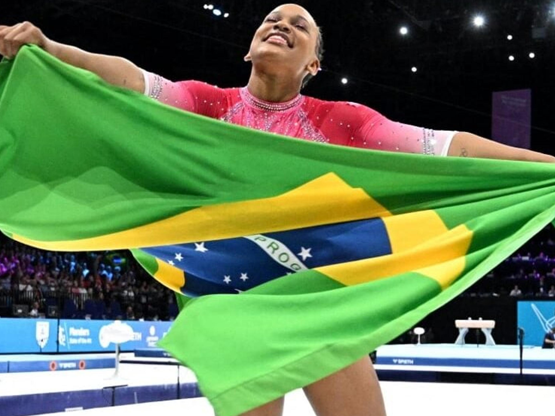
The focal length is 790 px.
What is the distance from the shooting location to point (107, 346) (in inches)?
404

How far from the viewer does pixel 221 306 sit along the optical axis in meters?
1.58

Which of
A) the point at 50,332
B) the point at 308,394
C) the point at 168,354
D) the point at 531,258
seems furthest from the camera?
the point at 531,258

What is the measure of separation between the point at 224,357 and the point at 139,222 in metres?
0.63

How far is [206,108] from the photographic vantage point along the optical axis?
2123 mm

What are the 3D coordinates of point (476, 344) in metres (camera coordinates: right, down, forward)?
(3.32, 2.27, 13.23)

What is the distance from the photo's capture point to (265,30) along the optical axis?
2.07m

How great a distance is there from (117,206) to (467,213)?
2.85 feet

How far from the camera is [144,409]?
4132mm

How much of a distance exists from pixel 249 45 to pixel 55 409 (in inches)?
395

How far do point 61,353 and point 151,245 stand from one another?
8.00 m

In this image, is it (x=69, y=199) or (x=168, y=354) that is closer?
(x=168, y=354)

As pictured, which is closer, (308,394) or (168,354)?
(168,354)

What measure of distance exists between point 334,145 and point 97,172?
0.62 m

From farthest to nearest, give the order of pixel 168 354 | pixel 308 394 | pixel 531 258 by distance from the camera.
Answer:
pixel 531 258 → pixel 308 394 → pixel 168 354

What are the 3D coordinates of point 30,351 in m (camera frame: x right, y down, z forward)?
(-2.88, 1.67, 9.15)

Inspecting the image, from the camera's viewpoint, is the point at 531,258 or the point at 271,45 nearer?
the point at 271,45

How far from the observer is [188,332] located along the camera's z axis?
1529mm

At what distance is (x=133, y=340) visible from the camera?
10.5 meters

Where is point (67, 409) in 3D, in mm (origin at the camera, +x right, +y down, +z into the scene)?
(-1446, 1386, 5410)

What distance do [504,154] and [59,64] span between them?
1.17 meters

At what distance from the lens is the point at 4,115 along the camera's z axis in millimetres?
2086

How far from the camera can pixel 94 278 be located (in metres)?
14.4
